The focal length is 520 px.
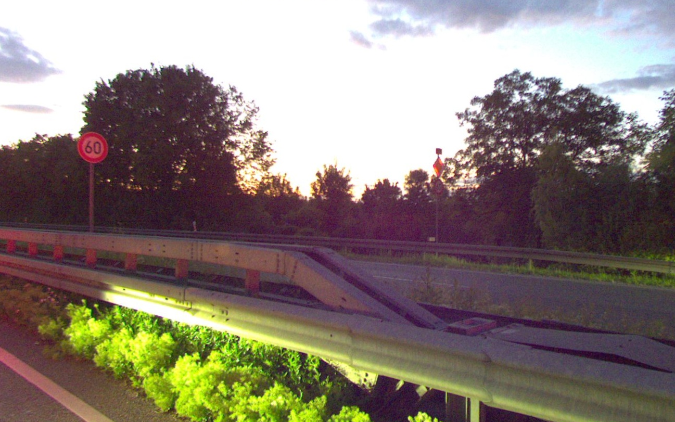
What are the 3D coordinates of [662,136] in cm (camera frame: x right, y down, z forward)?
(1114, -248, 1695)

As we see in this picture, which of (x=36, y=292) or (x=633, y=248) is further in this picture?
(x=633, y=248)

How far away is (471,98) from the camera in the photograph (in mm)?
34632

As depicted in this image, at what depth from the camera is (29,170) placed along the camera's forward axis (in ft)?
179

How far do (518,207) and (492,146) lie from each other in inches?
198

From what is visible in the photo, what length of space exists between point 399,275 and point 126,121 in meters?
28.3

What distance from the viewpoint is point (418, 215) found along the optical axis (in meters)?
40.2

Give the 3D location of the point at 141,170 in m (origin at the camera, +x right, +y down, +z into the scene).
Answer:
(-12.23, -2.46, 33.63)

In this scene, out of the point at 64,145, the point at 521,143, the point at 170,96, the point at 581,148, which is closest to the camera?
the point at 581,148

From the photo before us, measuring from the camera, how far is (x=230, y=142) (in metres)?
34.9

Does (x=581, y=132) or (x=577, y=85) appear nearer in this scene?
(x=581, y=132)

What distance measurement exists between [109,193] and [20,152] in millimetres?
14831

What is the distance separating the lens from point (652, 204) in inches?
626

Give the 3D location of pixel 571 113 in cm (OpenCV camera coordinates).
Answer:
(1549, -629, 3316)

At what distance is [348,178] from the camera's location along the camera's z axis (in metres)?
41.8

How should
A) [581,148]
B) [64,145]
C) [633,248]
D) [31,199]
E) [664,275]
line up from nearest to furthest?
[664,275] < [633,248] < [581,148] < [64,145] < [31,199]

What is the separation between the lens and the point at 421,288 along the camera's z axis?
11336 millimetres

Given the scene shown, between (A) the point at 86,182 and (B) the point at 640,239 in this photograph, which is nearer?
(B) the point at 640,239

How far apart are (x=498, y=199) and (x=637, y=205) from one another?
1545 centimetres

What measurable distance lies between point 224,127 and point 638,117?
25.0m

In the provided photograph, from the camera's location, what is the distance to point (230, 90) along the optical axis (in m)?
36.6

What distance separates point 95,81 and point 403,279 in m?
33.8

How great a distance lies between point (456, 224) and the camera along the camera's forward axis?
35.9 meters
